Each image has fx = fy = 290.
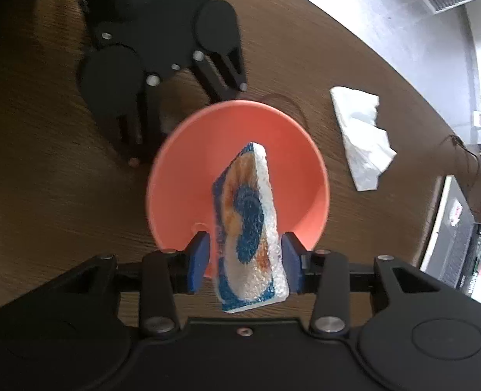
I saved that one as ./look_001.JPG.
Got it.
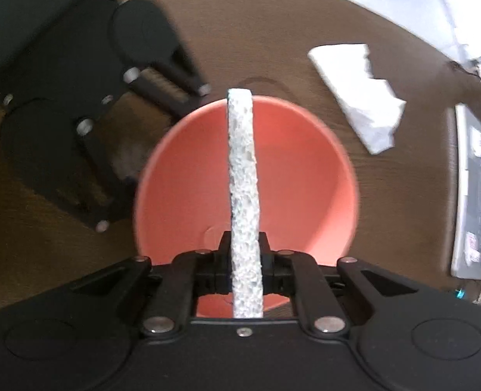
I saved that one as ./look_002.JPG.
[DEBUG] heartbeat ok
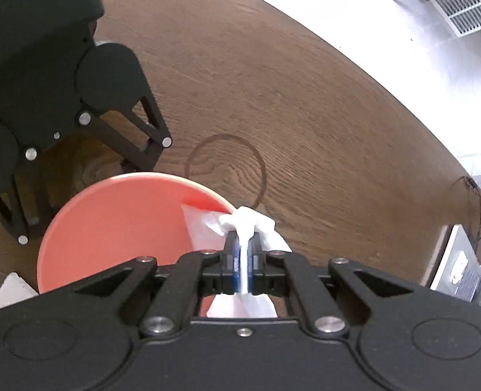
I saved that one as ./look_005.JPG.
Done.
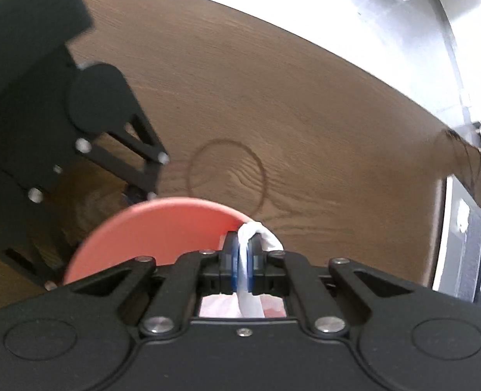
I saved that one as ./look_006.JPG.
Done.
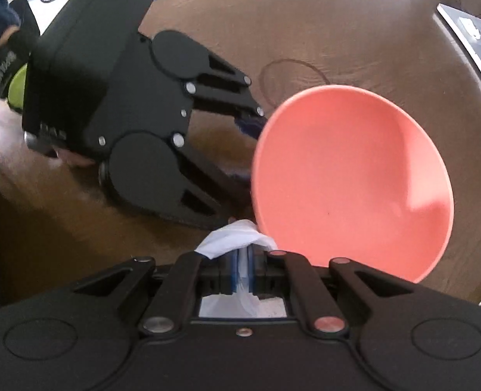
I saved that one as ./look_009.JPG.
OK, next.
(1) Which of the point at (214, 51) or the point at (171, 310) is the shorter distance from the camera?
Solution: The point at (171, 310).
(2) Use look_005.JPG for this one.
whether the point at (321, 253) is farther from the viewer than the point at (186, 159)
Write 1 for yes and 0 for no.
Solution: 1
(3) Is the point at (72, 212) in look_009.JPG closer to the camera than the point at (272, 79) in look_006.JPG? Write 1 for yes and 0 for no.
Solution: 1
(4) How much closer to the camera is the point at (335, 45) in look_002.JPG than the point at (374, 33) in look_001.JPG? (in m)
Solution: 1.191m.
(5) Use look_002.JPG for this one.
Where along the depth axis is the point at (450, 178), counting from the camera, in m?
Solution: 0.432m.
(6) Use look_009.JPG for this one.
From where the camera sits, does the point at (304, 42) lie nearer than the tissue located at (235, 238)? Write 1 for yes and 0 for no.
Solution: 0
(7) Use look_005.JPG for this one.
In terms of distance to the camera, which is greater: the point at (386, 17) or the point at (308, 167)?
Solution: The point at (386, 17).
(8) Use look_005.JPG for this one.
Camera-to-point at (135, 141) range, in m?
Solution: 0.236m.
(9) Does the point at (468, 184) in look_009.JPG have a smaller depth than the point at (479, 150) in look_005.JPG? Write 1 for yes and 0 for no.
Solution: 1
